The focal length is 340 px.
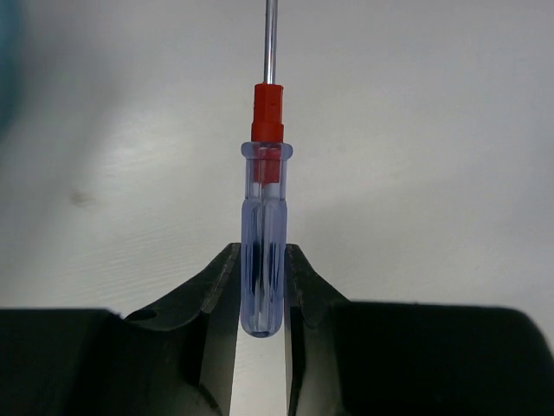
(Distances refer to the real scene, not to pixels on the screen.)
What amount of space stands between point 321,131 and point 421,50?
0.102m

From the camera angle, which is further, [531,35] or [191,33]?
[531,35]

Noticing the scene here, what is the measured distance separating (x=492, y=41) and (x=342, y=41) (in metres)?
0.126

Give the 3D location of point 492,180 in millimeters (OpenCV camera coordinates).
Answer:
(183, -27, 281)

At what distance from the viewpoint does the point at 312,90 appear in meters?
0.253

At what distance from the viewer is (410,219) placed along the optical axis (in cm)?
27.4

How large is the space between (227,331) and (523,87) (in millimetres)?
318

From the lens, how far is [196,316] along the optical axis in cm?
6.9

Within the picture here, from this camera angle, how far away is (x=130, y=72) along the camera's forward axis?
235mm

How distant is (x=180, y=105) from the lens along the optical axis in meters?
0.241

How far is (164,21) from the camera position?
0.234m

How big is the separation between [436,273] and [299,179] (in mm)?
142

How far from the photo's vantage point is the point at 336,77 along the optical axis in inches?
10.02

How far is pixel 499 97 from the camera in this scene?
0.275m

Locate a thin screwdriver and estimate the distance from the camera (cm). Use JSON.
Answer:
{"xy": [265, 217], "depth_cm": 13.8}

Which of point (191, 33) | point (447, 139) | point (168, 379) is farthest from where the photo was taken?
point (447, 139)

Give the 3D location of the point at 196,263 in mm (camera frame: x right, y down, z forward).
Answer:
(-58, 37, 254)

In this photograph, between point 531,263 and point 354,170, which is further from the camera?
point 531,263
